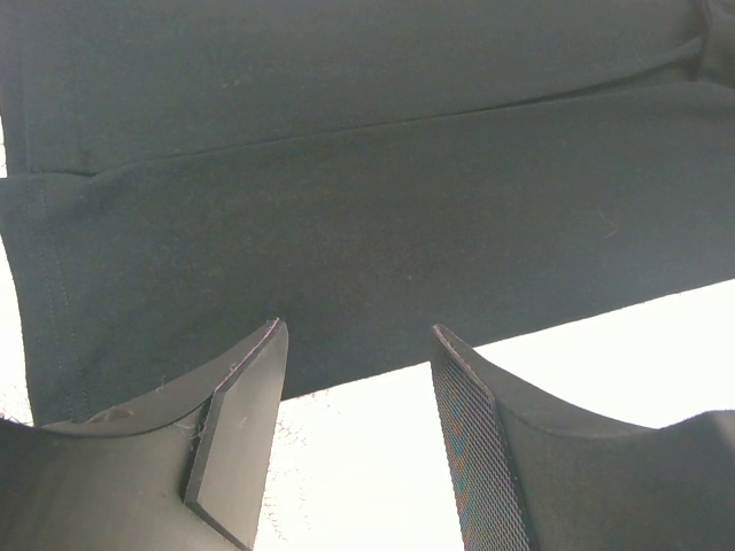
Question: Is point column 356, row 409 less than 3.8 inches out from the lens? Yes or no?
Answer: No.

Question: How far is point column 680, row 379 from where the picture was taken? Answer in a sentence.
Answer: The camera is 10.3 inches from point column 680, row 379.

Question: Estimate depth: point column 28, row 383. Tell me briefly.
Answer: Maybe 8.0 inches.

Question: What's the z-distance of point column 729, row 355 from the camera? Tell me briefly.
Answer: Maybe 10.7 inches.

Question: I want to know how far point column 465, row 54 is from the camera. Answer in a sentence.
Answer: It's 10.9 inches away.

